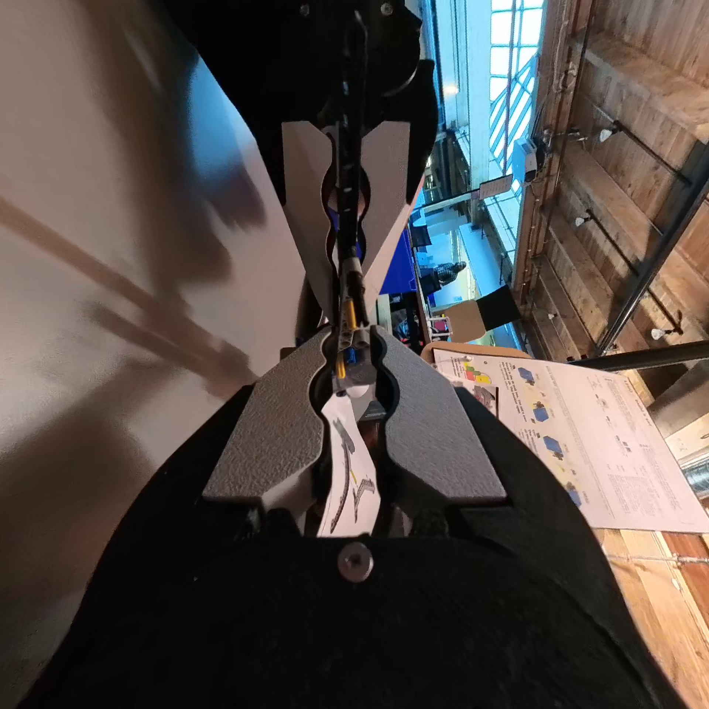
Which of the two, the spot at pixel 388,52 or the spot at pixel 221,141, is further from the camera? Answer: The spot at pixel 221,141 is the more distant one.
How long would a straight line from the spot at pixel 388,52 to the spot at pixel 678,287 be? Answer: Best guess: 4487 millimeters.
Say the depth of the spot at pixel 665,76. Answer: It's roughly 2855 millimeters from the lens.
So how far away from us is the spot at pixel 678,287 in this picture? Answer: Maybe 3083 millimeters.
